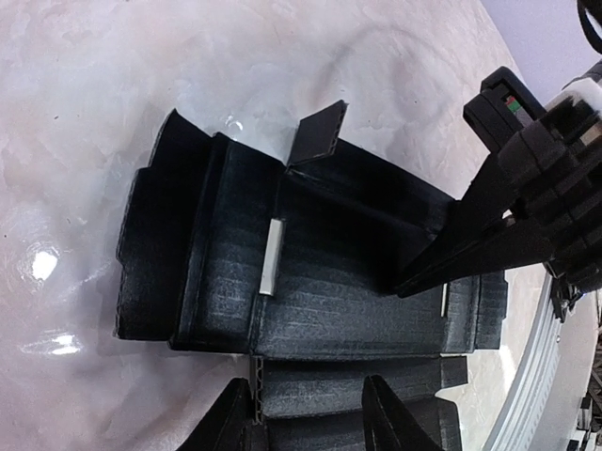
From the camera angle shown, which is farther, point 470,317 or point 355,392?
point 470,317

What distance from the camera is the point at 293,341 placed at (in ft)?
0.42

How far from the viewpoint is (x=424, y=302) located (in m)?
0.17

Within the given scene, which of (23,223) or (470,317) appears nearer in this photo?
(23,223)

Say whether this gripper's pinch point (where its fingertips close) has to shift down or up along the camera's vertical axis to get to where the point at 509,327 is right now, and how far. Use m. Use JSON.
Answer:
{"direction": "down", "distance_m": 0.042}

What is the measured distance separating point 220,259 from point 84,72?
8.8 centimetres

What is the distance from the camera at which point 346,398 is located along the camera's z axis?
0.14m

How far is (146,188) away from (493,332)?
236mm

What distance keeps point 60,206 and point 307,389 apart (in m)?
0.12

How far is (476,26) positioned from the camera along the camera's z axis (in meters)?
0.31

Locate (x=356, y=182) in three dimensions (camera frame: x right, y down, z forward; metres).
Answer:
(0.025, -0.020, 0.153)

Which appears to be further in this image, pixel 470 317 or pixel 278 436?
pixel 470 317

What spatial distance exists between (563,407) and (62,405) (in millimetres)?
680

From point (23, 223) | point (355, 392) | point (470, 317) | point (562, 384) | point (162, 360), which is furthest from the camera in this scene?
point (562, 384)

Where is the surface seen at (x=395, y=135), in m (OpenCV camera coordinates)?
(0.054, -0.053, 0.184)

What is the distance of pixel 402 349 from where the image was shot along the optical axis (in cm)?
16.1

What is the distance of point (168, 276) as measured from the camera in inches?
3.74

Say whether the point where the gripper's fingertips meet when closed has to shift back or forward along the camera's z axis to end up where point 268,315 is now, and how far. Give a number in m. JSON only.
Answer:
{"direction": "forward", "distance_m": 0.028}

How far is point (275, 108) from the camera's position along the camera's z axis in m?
0.14

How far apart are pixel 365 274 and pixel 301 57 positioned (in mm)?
111

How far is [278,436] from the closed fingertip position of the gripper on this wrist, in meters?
0.04

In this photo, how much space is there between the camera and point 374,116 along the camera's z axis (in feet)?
0.58

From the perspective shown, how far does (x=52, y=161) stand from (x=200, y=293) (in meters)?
0.07

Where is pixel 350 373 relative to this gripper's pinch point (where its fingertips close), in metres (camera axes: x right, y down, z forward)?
(0.021, 0.017, 0.047)

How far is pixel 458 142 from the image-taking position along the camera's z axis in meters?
0.23

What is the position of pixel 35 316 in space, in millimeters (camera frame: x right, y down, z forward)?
(-87, 29, 81)

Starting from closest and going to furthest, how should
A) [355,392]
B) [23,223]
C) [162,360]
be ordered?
[23,223] < [162,360] < [355,392]
